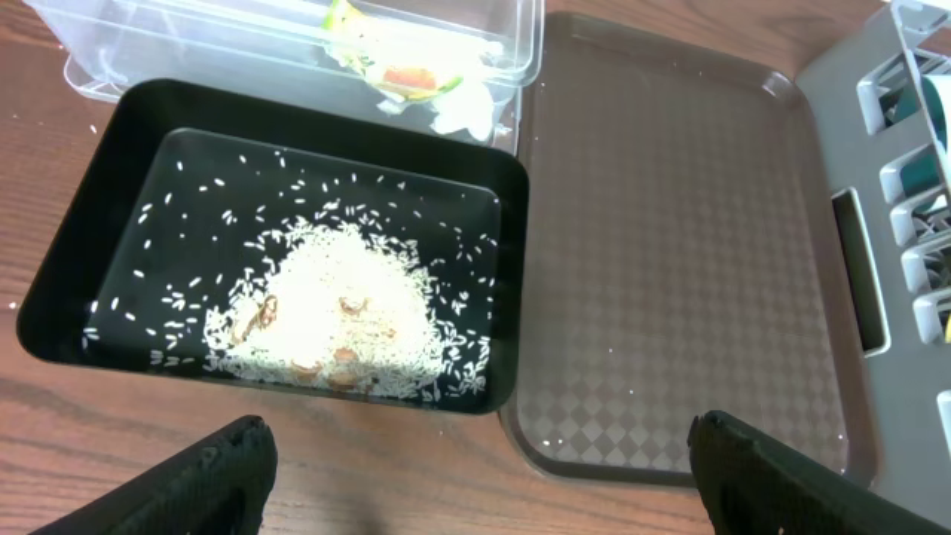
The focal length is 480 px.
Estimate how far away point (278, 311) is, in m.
0.31
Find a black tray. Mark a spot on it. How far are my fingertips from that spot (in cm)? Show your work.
Where the fingertips would meet: at (474, 439), depth ~ 9.5 cm
Black tray: at (193, 134), depth ~ 34.3 cm
Ahead = object depth - fingertip depth = 34.3 - 9.5 = 24.8 cm
Right of the fingertips ~ -20.4 cm
Down from the fingertips ~ -13.0 cm
Total distance = sqrt(ahead**2 + right**2 + down**2) = sqrt(24.8**2 + (-20.4)**2 + (-13.0)**2) = 34.6 cm
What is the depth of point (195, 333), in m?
0.30
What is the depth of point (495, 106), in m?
0.33
